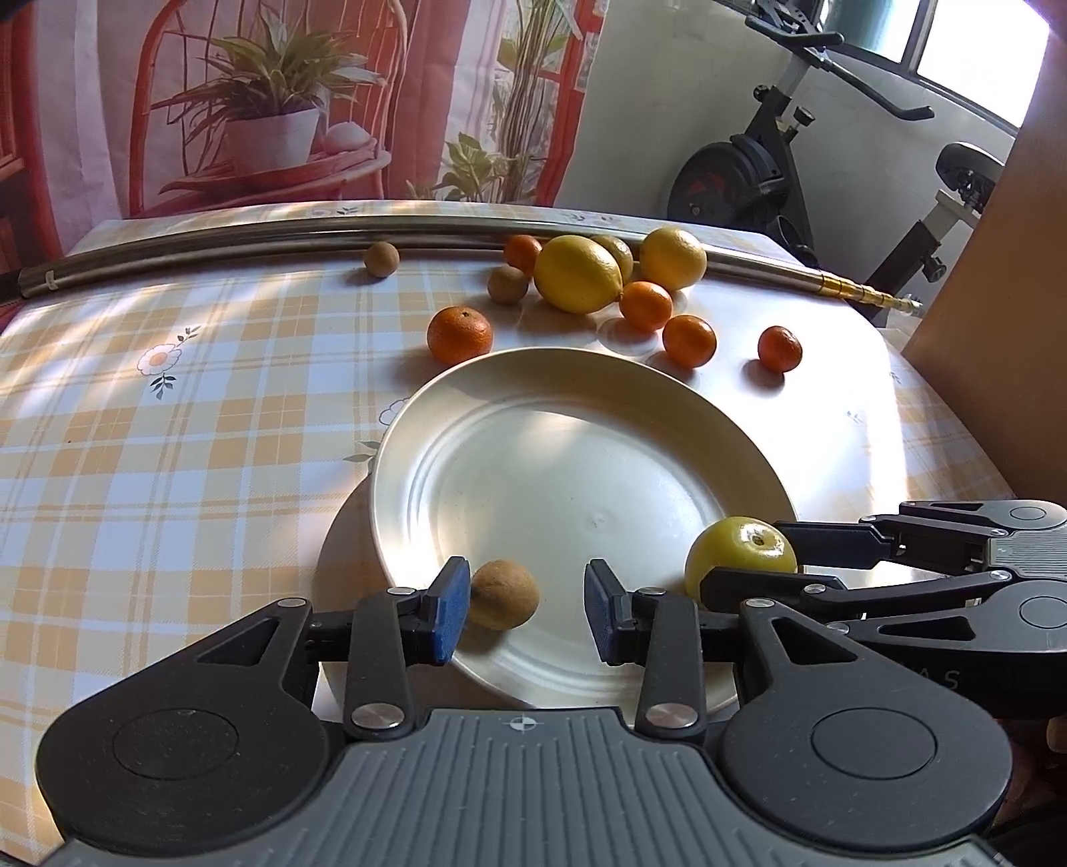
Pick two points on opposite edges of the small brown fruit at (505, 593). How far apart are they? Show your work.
True size ≈ 2.5 cm
Edge pixels: (502, 630), (508, 561)
Size in pixels = sqrt((508 - 502)^2 + (630 - 561)^2) = 69 px
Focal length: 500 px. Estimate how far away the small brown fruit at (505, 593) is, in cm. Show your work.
Distance from the camera = focal length * true size / size in pixels = 500 * 2.5 / 69 = 18.1 cm
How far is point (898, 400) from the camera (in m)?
0.390
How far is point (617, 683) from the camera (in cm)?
17.1
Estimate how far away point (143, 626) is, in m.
0.148
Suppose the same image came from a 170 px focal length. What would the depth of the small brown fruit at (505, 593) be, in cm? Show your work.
Distance from the camera = focal length * true size / size in pixels = 170 * 2.5 / 69 = 6.2 cm
